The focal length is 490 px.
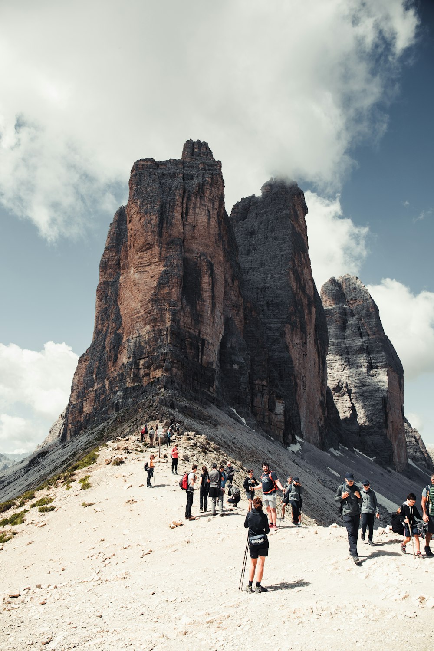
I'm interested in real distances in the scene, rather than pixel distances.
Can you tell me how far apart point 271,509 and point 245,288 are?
61678 mm

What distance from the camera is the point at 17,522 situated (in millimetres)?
20297

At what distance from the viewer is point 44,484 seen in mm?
27141

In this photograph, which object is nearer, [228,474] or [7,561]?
[7,561]

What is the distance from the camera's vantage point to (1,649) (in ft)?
27.2

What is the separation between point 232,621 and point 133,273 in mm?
46308

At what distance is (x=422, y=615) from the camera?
312 inches

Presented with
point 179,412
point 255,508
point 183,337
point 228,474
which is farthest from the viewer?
point 183,337

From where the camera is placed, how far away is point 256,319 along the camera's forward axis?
71438mm

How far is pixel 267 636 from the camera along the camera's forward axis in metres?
7.55

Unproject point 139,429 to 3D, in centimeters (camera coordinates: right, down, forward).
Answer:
(-529, 707, 3375)

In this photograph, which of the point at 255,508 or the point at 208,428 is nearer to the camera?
the point at 255,508

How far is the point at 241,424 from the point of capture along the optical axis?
5222cm

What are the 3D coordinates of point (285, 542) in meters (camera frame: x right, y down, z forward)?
(1.90, 6.02, 13.73)

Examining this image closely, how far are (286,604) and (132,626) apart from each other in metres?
2.73

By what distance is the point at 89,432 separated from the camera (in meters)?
50.7

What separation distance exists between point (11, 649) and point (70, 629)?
3.32 ft

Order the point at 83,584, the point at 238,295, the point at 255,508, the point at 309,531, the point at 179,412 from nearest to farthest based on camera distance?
the point at 255,508, the point at 83,584, the point at 309,531, the point at 179,412, the point at 238,295

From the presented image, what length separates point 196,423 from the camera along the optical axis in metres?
39.1

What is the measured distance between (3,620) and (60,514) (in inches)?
431

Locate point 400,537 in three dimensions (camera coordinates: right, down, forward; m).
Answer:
(5.04, 5.80, 13.55)

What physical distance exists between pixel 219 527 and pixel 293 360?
64.9 m

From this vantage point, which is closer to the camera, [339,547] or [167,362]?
[339,547]
